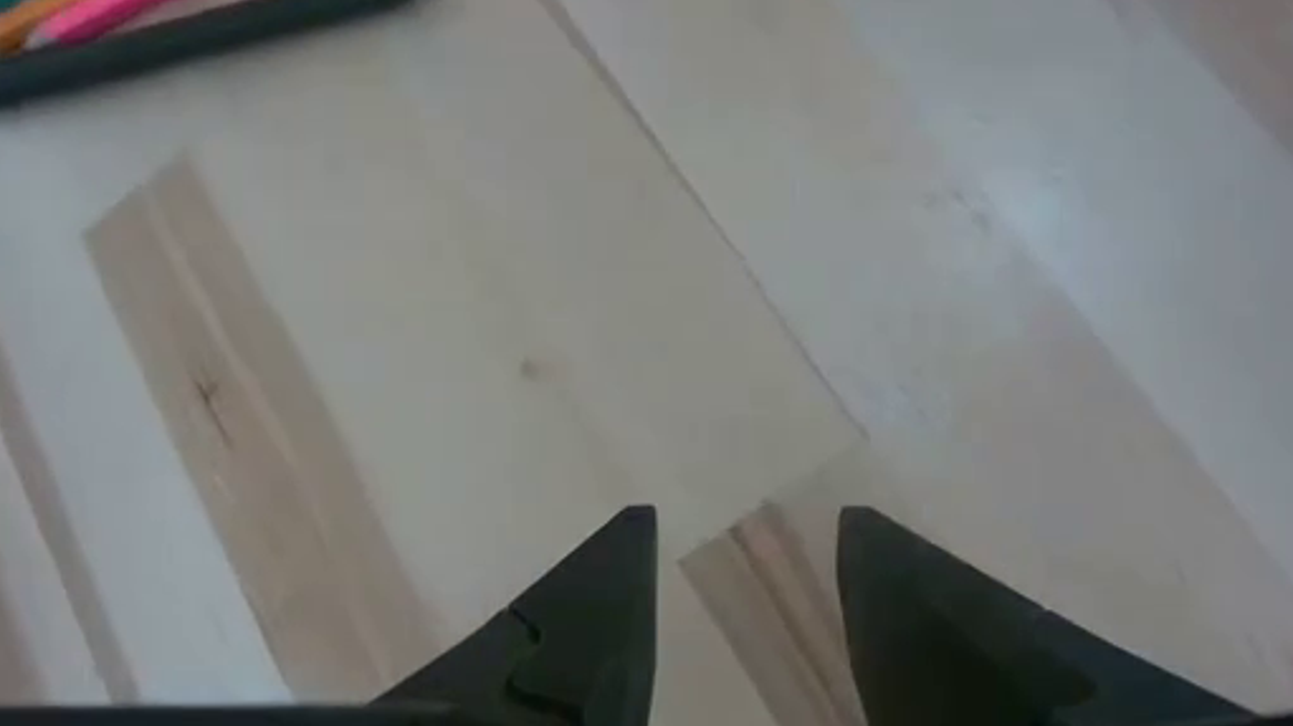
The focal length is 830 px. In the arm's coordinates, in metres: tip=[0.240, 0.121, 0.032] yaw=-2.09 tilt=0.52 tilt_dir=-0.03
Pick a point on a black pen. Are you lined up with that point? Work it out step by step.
Black pen: pixel (51, 72)
Where the gripper would land: (794, 520)
Offset right in the picture ≈ -0.188 m
Offset up in the picture ≈ 0.111 m
Picture right, in the arm's axes = (cos(yaw), sin(yaw)) = (cos(-2.09), sin(-2.09)) = (-0.496, -0.868)
Picture up, in the arm's axes = (-sin(yaw), cos(yaw)) = (0.868, -0.496)
Move = offset right * picture right + offset up * picture up = -0.188 * (-0.496, -0.868) + 0.111 * (0.868, -0.496) = (0.190, 0.108) m
Goal = tip + move = (0.240, 0.121) + (0.190, 0.108) = (0.430, 0.229) m
Length of the move = sqrt(0.190^2 + 0.108^2) = 0.219 m
Lined up (within 0.02 m)? 0.219 >= 0.02, so no
